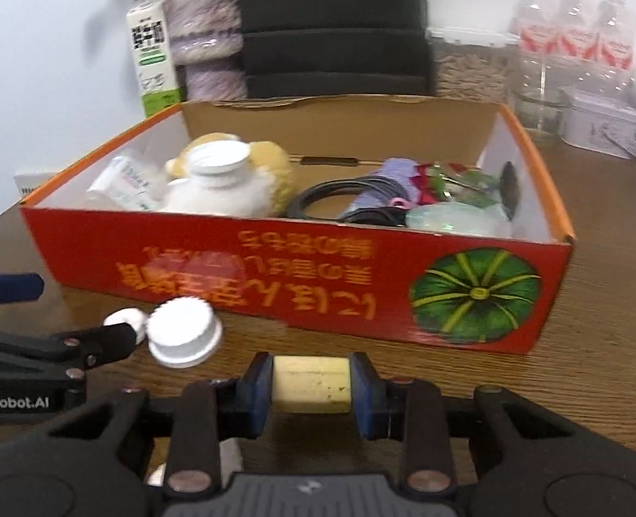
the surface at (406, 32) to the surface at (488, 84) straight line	12.3 cm
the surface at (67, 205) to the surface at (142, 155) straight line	10.4 cm
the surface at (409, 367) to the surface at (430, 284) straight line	4.6 cm
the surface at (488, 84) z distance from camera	45.5 cm
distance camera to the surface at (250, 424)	9.1 cm
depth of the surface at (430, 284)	17.5 cm
